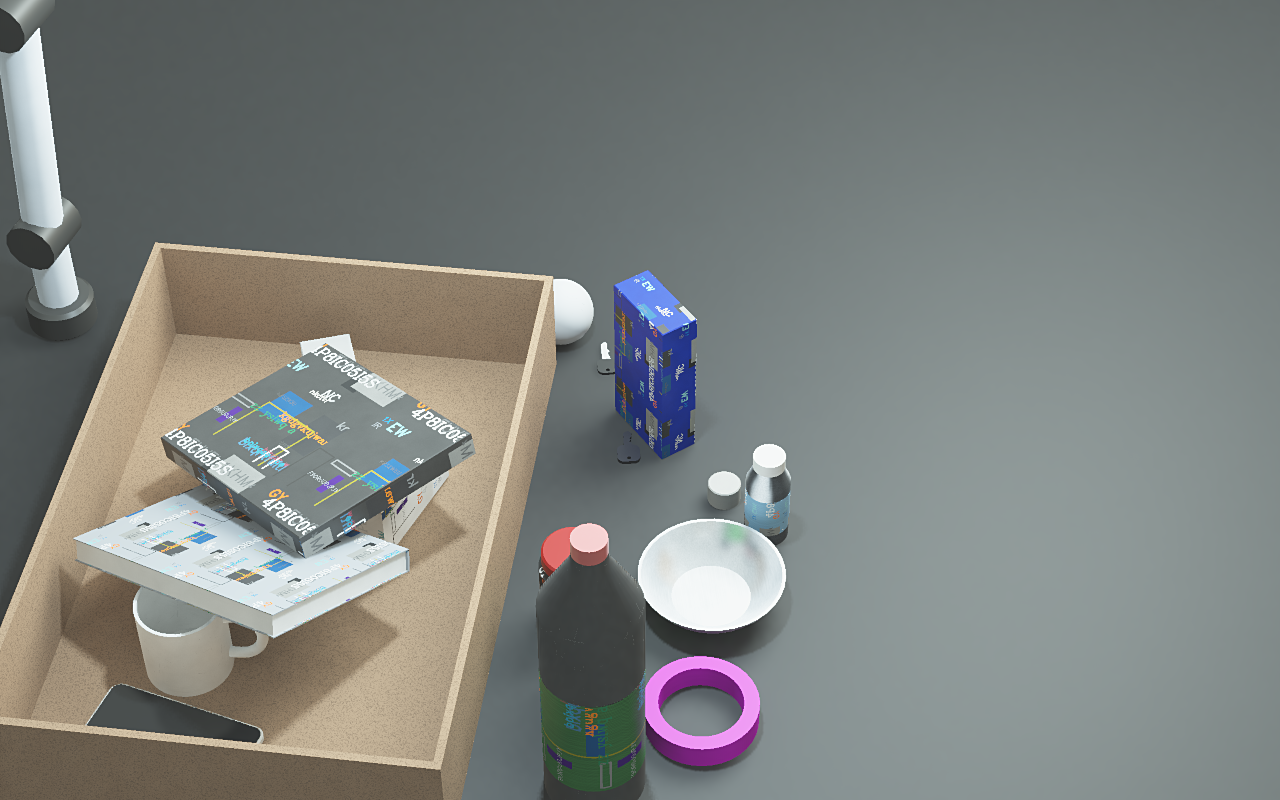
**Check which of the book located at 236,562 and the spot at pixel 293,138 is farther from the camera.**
the spot at pixel 293,138

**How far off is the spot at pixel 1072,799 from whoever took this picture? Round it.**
around 2.1 m

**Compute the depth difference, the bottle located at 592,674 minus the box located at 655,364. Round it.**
around -0.4 m

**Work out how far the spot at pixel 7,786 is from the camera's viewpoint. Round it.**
around 2.1 m

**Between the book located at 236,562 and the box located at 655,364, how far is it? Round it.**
around 0.4 m

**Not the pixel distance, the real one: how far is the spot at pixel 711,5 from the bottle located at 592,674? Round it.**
around 1.2 m

